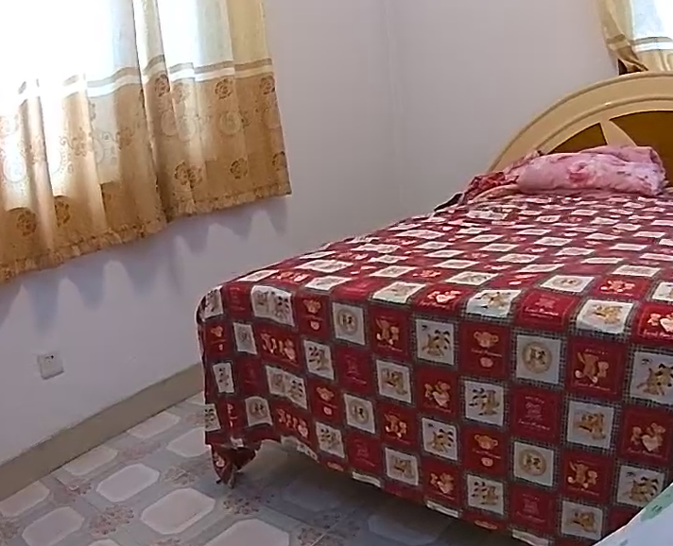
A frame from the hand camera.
Between point (511, 18) and point (265, 279), the one that comes first in depth is point (265, 279).
The depth of point (214, 200) is 2.37 m.
Taking depth into account, point (549, 116) and point (457, 135) are 0.56 m apart.
Between point (426, 123) and point (549, 116), the lens is nearest to point (549, 116).
The distance from the camera to point (457, 135) is 3.15 m.
Seen from the camera, point (472, 4) lies at a depth of 2.92 m.
